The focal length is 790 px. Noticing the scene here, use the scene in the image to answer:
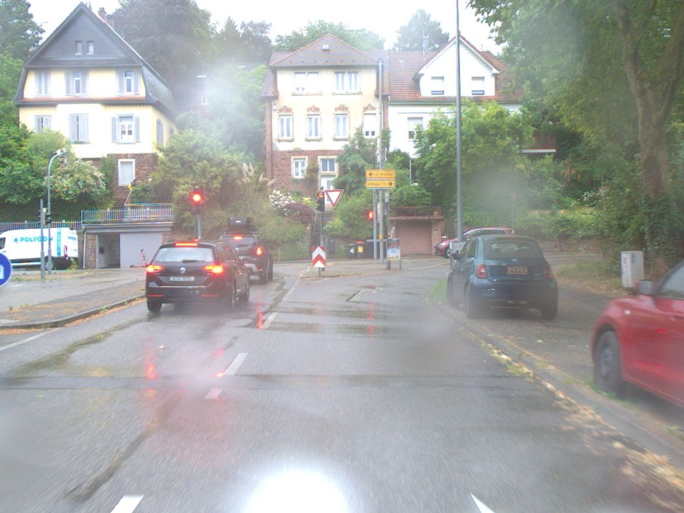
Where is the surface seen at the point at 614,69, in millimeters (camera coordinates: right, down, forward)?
(9030, -5888, 25837)

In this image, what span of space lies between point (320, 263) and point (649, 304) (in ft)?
74.8

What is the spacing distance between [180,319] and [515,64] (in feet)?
46.2

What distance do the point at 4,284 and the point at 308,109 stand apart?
47.0m

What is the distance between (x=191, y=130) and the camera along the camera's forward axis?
52.5 m

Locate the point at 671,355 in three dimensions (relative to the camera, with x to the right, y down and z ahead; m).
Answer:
(2.73, 0.78, 6.48)

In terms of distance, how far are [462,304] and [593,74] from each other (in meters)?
12.1

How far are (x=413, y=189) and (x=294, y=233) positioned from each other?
28.3 feet

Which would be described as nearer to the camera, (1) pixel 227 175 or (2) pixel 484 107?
(1) pixel 227 175

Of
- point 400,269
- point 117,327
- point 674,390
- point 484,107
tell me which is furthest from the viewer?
point 484,107

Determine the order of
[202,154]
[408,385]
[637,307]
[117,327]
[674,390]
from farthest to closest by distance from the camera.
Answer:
1. [202,154]
2. [117,327]
3. [408,385]
4. [637,307]
5. [674,390]

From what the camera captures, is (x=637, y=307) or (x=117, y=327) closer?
(x=637, y=307)

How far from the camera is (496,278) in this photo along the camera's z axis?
14.3 meters

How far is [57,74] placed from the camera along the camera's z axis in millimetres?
59172

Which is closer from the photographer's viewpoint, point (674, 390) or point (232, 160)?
point (674, 390)

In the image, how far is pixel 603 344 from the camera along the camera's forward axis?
7.90 metres

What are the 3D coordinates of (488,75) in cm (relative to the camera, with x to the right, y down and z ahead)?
(1106, -1309, 5936)

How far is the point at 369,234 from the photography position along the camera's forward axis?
51744 millimetres

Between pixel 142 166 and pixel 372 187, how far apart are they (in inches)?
1076

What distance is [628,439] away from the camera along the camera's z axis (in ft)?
20.8

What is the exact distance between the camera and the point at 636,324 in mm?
7152

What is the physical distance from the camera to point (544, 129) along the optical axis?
61620mm

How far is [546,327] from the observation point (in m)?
13.2
